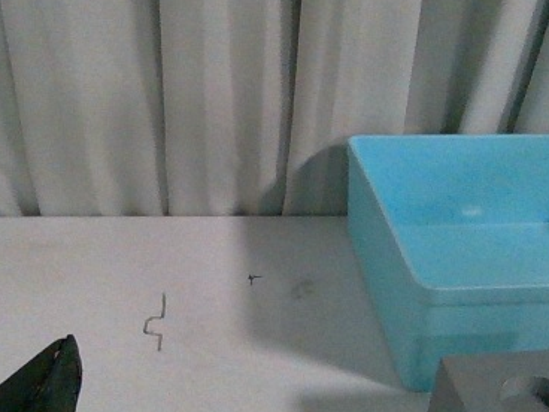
distance to point (3, 245) minus distance to point (203, 359) (centimetres) = 11.7
estimated depth of point (296, 118) (centimetres) = 56.5
point (123, 123) distance to camera (centimetres) = 56.4
sensor-to-point (293, 82) distance (centimetres) = 55.4
point (197, 188) range from camera (centimetres) = 61.1
sensor-to-point (330, 103) distance (centimetres) = 55.5
